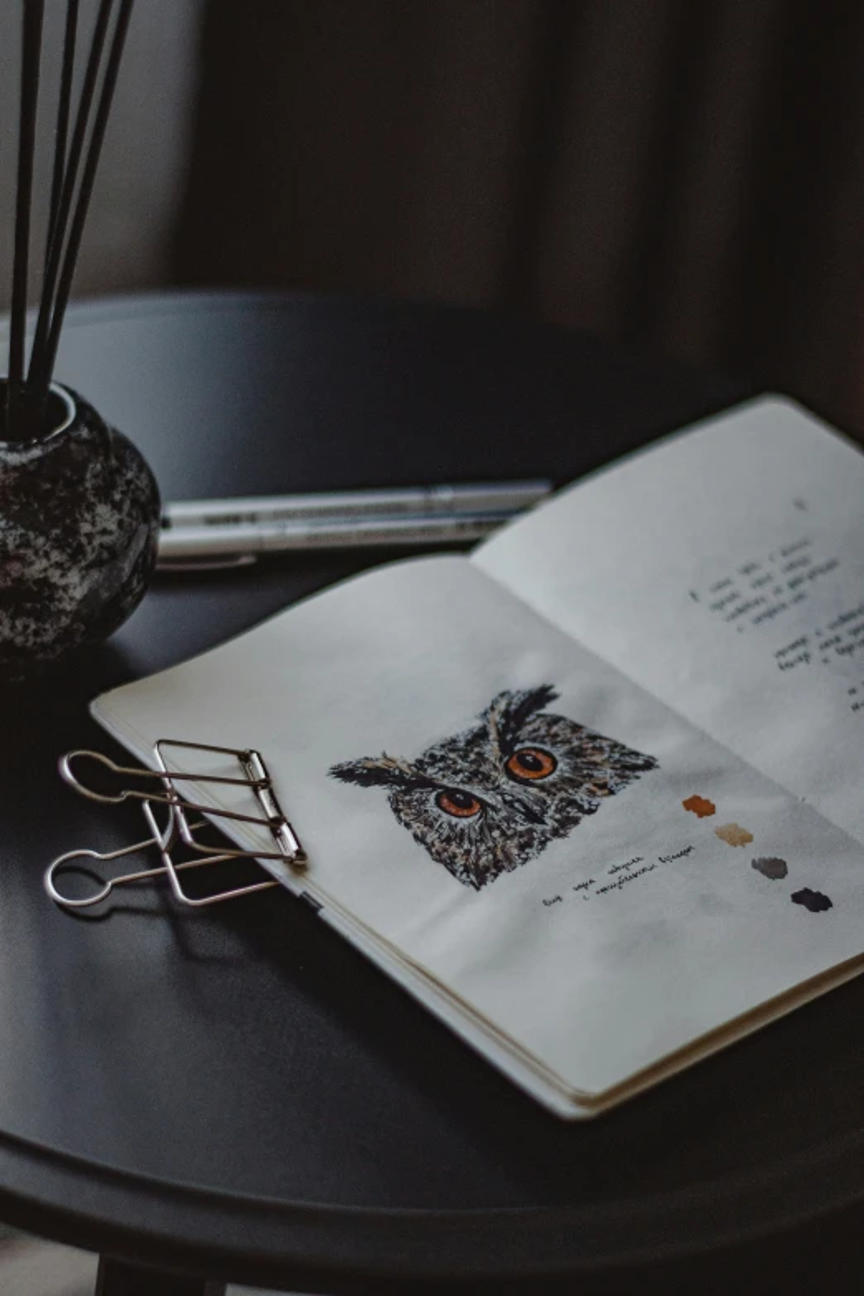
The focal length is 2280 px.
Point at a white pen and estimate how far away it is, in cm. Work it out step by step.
Pixel: (358, 504)
Edge pixels: (163, 513), (547, 494)
Span in the image = sqrt((547 - 163)^2 + (513 - 494)^2) = 384 px
Physical span: about 12.0 cm
Depth = focal length * physical span / span in the image = 2280 * 12.0 / 384 = 71.2 cm
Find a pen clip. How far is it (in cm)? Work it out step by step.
Pixel: (207, 563)
Edge pixels: (156, 566), (257, 560)
Span in the image = sqrt((257 - 156)^2 + (566 - 560)^2) = 101 px
Physical span: about 3.0 cm
Depth = focal length * physical span / span in the image = 2280 * 3.0 / 101 = 67.7 cm
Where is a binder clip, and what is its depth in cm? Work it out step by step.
Pixel: (177, 825)
Edge pixels: (48, 868), (283, 811)
Span in the image = sqrt((283 - 48)^2 + (868 - 811)^2) = 242 px
Physical span: about 6.1 cm
Depth = focal length * physical span / span in the image = 2280 * 6.1 / 242 = 57.5 cm
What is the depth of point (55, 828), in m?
0.583
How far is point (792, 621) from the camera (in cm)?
66.8
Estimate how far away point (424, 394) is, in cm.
79.3
